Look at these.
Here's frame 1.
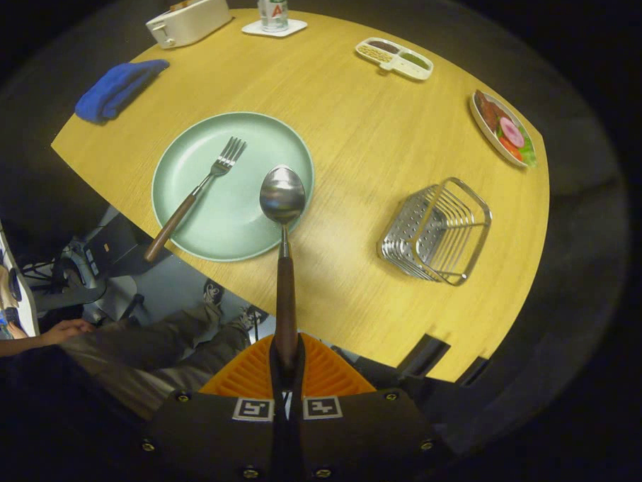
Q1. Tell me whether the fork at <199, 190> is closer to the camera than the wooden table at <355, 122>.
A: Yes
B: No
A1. A

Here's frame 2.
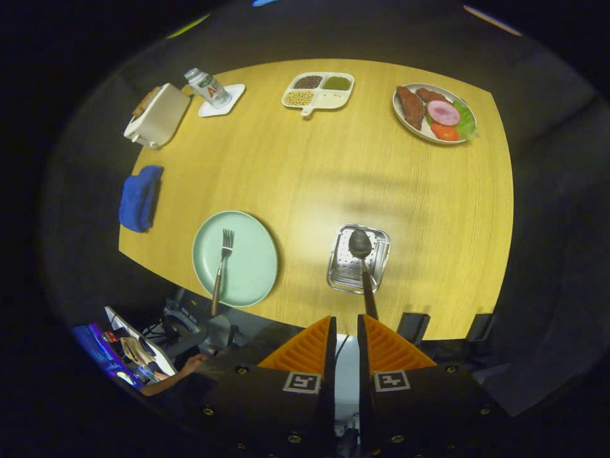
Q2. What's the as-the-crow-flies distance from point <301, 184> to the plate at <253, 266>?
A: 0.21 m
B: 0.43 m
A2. A

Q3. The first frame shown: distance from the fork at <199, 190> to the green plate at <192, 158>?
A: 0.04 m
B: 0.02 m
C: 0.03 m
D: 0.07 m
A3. D

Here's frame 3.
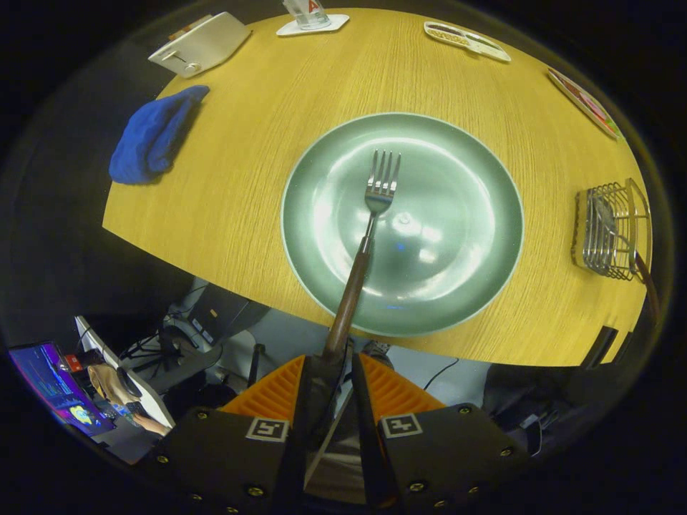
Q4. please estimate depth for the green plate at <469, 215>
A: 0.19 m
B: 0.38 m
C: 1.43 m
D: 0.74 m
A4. A

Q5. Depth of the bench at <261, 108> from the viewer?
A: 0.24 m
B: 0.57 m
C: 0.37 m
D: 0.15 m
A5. A

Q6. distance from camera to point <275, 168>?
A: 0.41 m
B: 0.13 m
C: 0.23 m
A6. C

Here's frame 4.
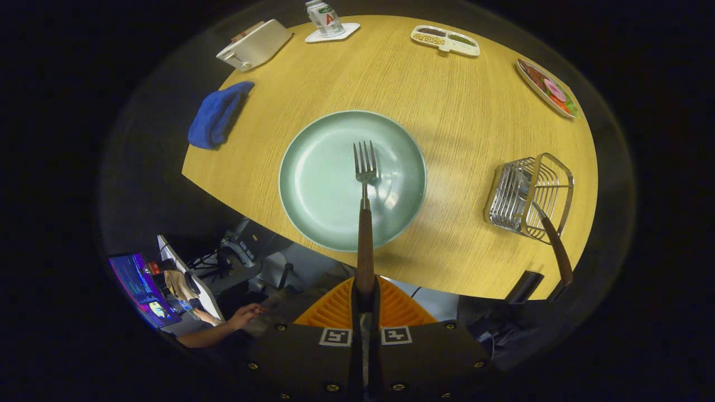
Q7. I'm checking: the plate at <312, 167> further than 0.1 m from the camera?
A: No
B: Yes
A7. B

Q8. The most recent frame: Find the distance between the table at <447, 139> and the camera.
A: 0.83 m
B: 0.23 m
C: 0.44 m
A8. B

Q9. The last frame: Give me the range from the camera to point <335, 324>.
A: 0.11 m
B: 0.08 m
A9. B

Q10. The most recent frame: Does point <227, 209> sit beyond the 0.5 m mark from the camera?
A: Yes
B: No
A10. A

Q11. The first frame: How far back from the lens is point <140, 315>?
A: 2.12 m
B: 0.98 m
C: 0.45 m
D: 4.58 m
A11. B

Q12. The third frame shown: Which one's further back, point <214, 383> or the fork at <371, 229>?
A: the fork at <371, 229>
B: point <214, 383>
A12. B

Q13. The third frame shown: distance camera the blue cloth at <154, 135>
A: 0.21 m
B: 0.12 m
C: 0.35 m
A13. A

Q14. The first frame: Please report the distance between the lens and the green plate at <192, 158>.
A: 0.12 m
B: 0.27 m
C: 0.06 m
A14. B

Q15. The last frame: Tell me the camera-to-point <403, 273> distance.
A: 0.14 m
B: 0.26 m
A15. B

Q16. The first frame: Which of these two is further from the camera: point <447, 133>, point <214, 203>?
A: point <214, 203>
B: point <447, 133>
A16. B

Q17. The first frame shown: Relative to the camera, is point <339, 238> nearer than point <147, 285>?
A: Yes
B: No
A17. A

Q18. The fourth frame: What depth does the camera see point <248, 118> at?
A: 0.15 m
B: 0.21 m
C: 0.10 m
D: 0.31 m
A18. D

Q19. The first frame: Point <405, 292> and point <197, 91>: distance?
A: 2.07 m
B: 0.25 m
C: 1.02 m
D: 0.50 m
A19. D

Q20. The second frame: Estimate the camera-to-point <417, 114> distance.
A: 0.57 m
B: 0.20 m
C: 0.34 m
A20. C

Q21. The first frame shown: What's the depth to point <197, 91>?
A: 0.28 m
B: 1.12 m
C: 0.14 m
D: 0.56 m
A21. A

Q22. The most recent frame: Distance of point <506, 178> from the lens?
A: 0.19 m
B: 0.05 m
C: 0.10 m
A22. A

